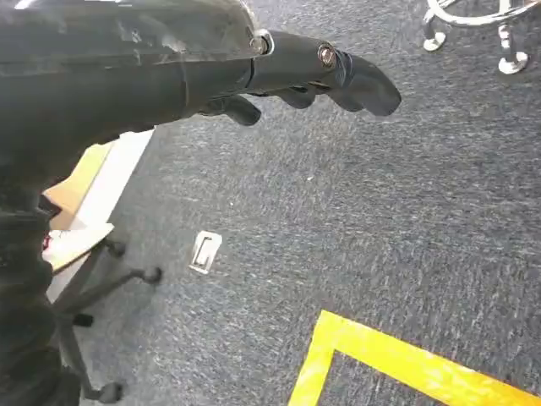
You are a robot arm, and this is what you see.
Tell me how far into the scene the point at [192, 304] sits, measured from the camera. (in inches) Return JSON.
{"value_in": 37.6}
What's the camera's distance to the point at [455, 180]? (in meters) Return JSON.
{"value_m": 0.588}
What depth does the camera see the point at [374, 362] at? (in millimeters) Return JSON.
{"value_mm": 572}
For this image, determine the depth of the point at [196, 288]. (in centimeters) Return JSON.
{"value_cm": 96.9}
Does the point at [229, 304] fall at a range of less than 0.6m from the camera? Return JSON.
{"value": false}
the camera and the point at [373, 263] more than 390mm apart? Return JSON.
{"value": true}
